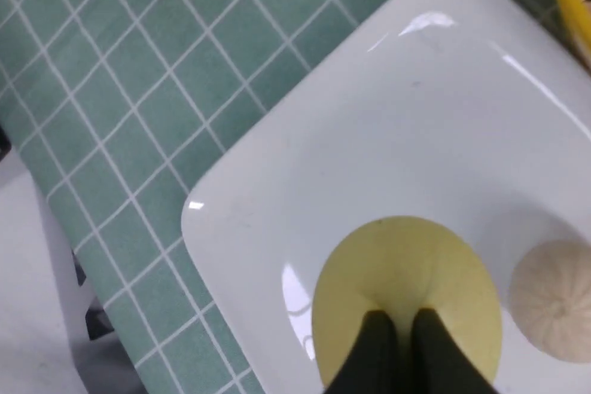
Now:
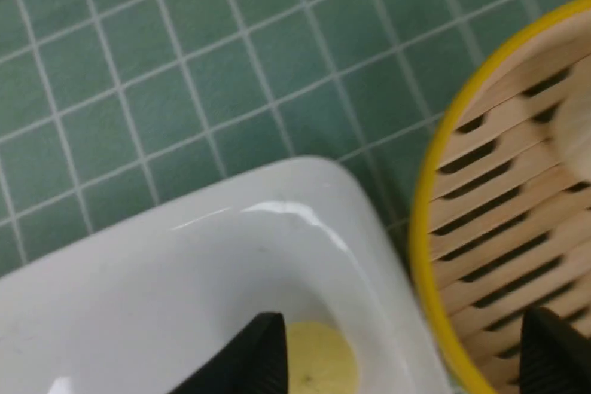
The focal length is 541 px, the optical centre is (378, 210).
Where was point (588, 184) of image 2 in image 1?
out of view
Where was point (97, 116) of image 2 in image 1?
[250, 24]
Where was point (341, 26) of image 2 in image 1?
out of view
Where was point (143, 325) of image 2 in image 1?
[334, 191]
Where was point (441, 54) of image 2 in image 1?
out of view
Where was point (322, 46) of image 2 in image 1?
out of view
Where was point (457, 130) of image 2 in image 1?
out of view
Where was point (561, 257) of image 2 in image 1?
out of view
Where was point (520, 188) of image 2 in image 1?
out of view
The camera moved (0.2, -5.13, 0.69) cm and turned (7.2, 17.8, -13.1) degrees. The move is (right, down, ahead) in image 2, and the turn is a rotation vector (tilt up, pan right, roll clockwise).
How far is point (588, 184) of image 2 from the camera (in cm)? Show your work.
Same point in image 1: out of view, so can't triangulate
Estimated depth ≈ 27.9 cm
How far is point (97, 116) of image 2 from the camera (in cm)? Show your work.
Same point in image 1: (250, 24)
Lens distortion: small
With the camera's turn undone = (250, 24) rotated by (-7.2, -17.8, 13.1) degrees = (107, 34)
Shift in y = 34 - 116 = -82 px
Pixels from centre = 34 - 210 = -176 px
Depth = (focal length * move down - pixels from centre * move ahead) / shift = (541 * (-5.13) - (-176) * 0.69) / (-82) = (-2775.33 - (-121.44)) / (-82) = -2653.89 / (-82) = 32.4 cm
